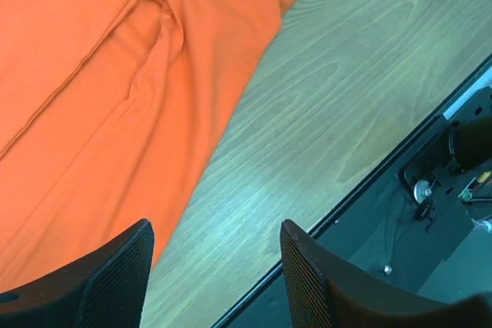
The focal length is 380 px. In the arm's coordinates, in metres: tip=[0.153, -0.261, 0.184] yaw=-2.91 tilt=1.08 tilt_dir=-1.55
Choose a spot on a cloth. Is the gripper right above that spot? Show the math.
Cloth: at (86, 71)
Where the gripper would land: (147, 237)
Offset right in the picture ≈ -0.055 m
Offset up in the picture ≈ 0.133 m
Picture right, in the arm's axes = (cos(yaw), sin(yaw)) = (cos(-2.91), sin(-2.91)) = (-0.973, -0.230)
Picture up, in the arm's axes = (-sin(yaw), cos(yaw)) = (0.230, -0.973)
Move = offset right × picture right + offset up × picture up = -0.055 × (-0.973, -0.230) + 0.133 × (0.230, -0.973) = (0.084, -0.117) m
New position = tip + move = (0.153, -0.261) + (0.084, -0.117) = (0.237, -0.378) m
Length of the move = √(0.084² + (-0.117)²) = 0.144 m
Lined up (within 0.02 m)? 0.144 ≥ 0.02, so no
